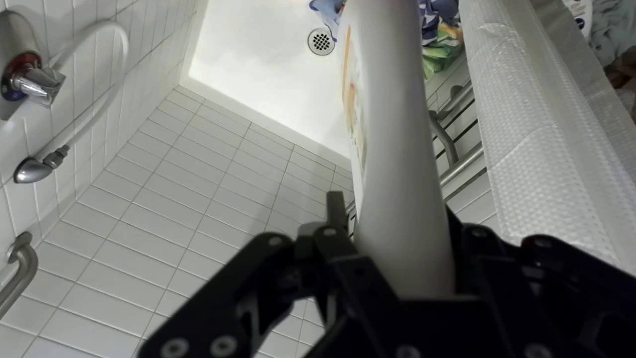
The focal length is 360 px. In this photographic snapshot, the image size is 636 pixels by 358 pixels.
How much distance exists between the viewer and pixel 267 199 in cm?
154.8

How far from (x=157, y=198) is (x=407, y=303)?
4.461ft

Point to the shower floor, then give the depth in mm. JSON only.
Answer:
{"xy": [263, 53], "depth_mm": 1640}

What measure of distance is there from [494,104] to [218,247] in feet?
3.34

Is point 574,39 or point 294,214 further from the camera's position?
point 294,214

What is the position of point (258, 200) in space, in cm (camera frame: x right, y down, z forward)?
(-25.3, 8.8, 152.2)

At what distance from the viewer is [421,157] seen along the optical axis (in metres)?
0.14

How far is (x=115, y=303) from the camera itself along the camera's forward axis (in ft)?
3.43

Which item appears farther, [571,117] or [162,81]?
[162,81]

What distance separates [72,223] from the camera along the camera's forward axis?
112.1 cm

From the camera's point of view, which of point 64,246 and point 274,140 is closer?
point 64,246

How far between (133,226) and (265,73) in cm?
89.8

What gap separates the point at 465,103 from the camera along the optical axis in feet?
3.29

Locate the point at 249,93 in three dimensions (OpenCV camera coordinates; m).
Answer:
(-0.343, -0.422, 1.799)

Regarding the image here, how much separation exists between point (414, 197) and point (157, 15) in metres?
1.22

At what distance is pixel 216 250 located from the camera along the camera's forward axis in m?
1.29

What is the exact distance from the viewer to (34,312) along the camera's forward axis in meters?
0.95

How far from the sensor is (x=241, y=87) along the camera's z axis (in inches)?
70.11

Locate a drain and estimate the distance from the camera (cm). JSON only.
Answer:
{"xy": [321, 41], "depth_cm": 155.3}
